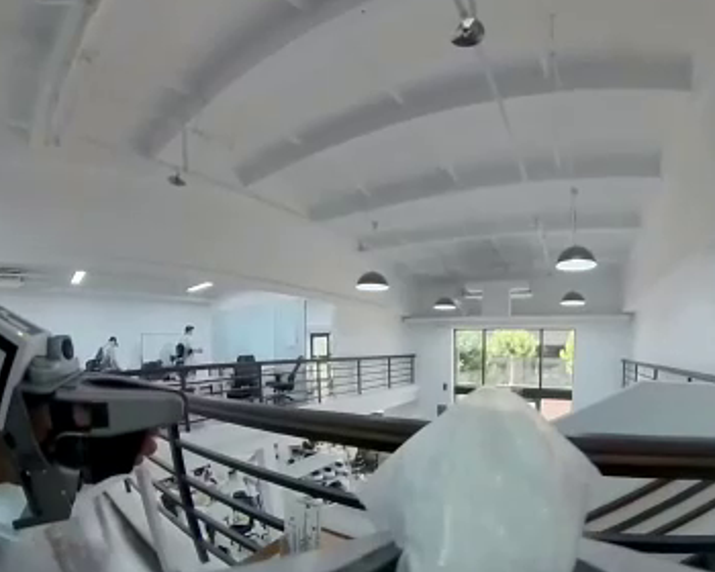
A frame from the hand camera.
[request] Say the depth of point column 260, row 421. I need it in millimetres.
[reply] The depth is 923 millimetres.
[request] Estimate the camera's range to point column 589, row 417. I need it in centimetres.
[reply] Around 135.2 centimetres.
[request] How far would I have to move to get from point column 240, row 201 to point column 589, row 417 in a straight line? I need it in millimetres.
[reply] Looks like 5387 millimetres.
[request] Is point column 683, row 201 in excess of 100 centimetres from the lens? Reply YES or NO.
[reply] YES
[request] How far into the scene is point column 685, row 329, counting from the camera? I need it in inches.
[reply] Around 89.8 inches.
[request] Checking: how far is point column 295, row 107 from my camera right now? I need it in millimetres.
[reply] Around 3478 millimetres.
